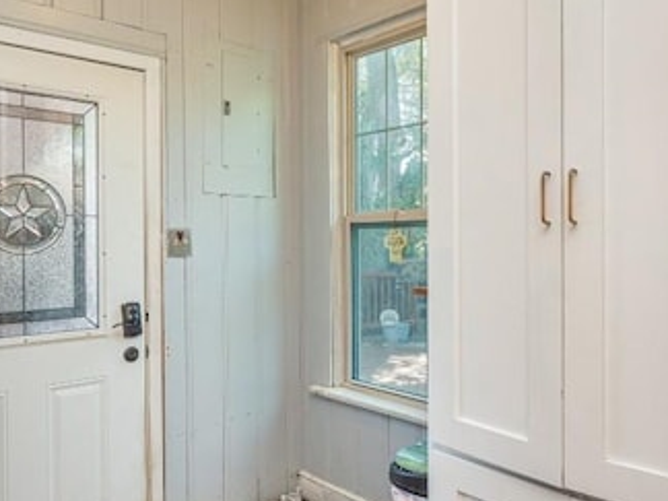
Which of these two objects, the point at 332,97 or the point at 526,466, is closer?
the point at 526,466

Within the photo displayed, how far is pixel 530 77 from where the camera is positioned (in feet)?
4.25

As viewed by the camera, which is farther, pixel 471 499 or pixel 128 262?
pixel 128 262

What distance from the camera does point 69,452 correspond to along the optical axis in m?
2.33

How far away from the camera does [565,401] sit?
125 cm

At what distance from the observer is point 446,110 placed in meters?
1.47

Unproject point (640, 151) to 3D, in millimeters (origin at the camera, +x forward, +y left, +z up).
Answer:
(1138, -587, 191)

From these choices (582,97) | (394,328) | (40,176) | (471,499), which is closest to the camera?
(582,97)

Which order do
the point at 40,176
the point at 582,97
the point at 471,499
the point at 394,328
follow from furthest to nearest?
1. the point at 394,328
2. the point at 40,176
3. the point at 471,499
4. the point at 582,97

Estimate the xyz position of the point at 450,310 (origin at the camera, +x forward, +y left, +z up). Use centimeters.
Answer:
(147, -29, -15)

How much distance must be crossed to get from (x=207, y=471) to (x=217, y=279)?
880 millimetres

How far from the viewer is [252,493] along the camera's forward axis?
2.89 metres

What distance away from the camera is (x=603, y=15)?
1178mm

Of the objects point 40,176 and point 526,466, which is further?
point 40,176

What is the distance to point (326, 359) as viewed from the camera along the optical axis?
294 centimetres

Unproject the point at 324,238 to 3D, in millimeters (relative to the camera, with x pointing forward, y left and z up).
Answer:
(2931, 47, 63)

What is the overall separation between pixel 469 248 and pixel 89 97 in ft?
5.67

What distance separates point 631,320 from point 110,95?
2.11 metres

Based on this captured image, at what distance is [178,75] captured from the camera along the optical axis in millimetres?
2629

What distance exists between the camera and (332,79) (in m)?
2.89

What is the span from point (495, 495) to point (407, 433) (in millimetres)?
1179

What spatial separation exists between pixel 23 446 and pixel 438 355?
1.66m

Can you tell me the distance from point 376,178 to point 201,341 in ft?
3.64
